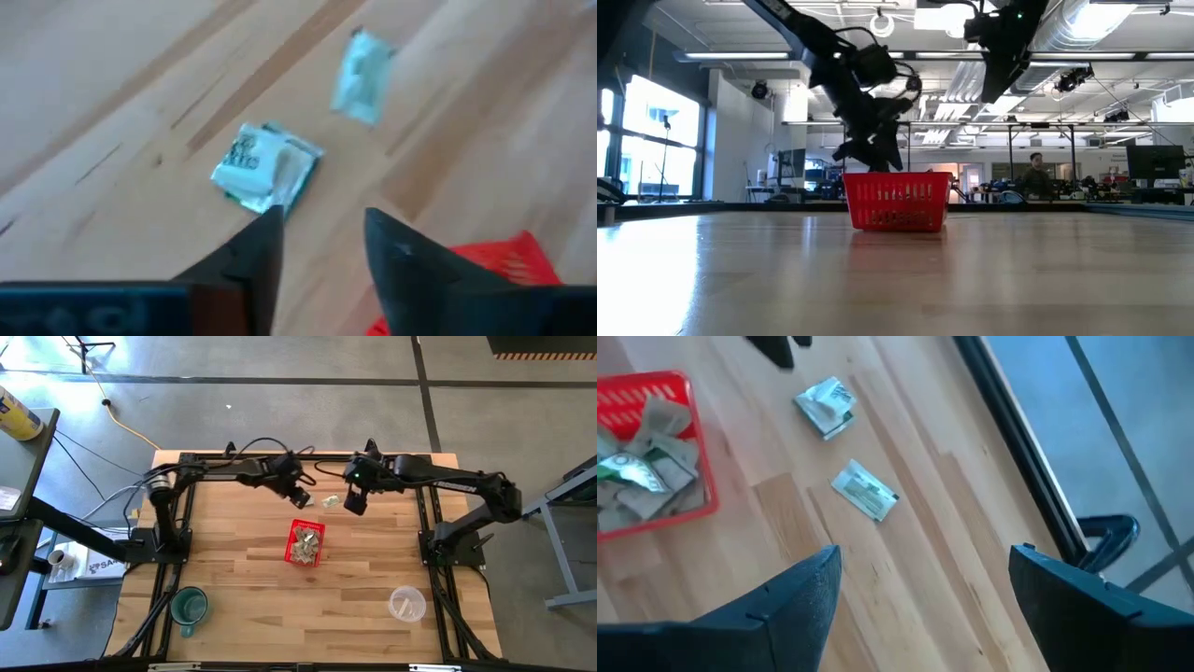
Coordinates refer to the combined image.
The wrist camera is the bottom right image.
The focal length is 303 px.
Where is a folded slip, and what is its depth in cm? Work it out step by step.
Location: (826, 405)
Edge pixels: (813, 386), (844, 424)
Size in pixels = sqrt((844 - 813)^2 + (424 - 386)^2) = 49 px
Real size: about 5.0 cm
Distance = focal length * real size / size in pixels = 303 * 5.0 / 49 = 30.9 cm
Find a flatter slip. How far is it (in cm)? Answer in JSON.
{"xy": [864, 491], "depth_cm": 30.7}
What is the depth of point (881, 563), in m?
0.303
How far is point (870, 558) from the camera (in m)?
0.301
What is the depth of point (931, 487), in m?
0.328
